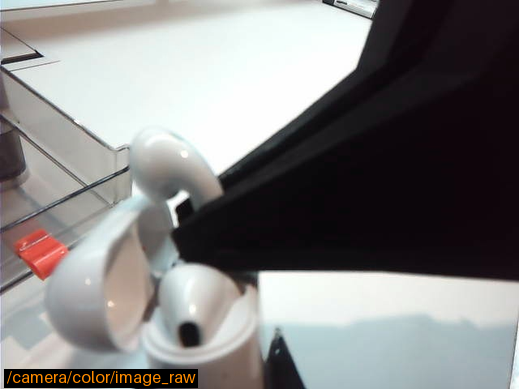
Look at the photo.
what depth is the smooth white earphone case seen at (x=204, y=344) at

approx. 61mm

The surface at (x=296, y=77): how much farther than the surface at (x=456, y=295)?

approx. 259mm

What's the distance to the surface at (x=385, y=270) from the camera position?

approx. 72mm

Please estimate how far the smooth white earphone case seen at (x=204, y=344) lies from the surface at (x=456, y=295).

approx. 314mm

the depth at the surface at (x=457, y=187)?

approx. 64mm

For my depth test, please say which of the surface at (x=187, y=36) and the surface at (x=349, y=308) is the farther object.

the surface at (x=187, y=36)

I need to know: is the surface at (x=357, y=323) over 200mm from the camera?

yes

